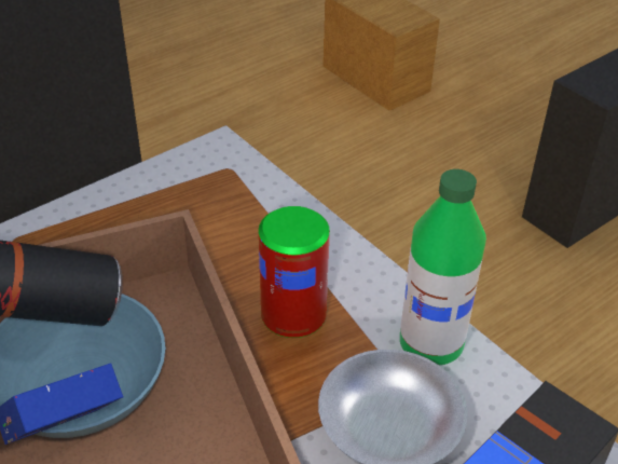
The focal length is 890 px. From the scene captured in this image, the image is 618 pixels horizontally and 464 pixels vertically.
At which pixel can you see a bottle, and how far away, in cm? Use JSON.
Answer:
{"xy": [443, 272], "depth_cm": 77.3}

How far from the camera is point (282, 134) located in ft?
7.720

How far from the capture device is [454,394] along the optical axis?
79.5 centimetres

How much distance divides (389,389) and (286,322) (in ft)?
0.387

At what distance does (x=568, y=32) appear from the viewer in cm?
276.3

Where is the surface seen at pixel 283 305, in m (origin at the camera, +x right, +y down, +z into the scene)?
(-0.025, 0.070, 0.842)

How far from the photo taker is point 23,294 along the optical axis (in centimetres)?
74.3

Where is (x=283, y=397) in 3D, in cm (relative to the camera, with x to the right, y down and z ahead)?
(-2.4, 15.4, 82.2)

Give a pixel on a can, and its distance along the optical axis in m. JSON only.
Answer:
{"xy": [293, 271], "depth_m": 0.809}

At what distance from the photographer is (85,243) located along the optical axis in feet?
2.859

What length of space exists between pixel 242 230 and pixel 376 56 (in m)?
1.482

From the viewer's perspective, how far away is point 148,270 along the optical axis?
926mm

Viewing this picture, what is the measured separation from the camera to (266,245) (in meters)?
0.802

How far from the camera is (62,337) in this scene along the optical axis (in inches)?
33.34

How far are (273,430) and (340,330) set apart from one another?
0.629 ft

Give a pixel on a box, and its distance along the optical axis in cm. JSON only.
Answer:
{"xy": [57, 403], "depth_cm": 66.9}
